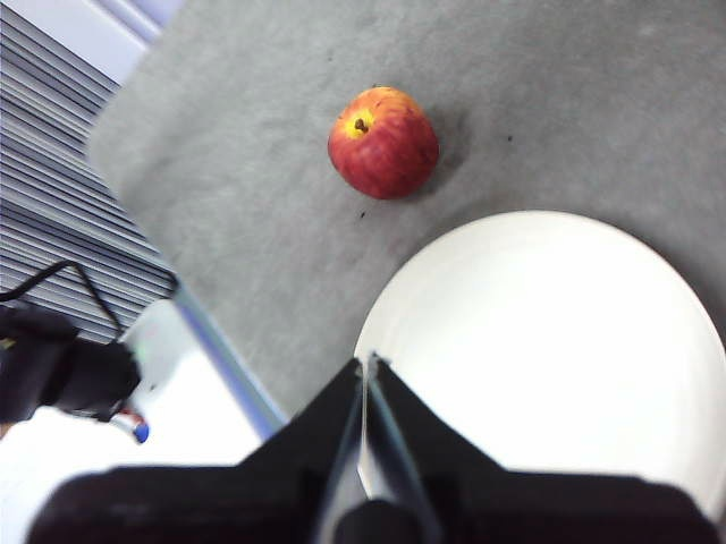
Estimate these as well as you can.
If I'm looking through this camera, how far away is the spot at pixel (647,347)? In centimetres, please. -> 26.5 centimetres.
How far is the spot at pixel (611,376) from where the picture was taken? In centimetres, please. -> I'd estimate 27.3 centimetres.
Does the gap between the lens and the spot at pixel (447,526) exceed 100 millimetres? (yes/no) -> No
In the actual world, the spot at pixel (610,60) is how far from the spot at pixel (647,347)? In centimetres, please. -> They're about 19.2 centimetres apart.
